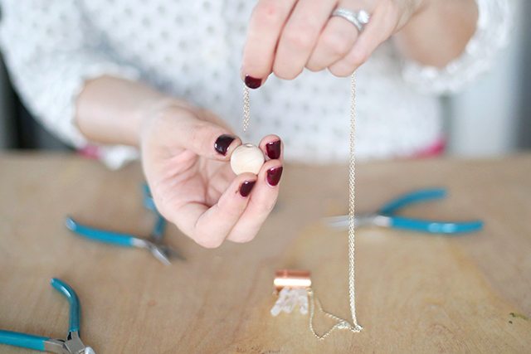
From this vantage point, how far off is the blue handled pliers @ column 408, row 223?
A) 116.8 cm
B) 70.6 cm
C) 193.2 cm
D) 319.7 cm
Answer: B) 70.6 cm
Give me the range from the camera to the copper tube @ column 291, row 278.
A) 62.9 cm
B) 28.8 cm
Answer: A) 62.9 cm
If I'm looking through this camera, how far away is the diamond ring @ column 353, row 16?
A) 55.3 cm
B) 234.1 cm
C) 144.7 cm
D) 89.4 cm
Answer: A) 55.3 cm
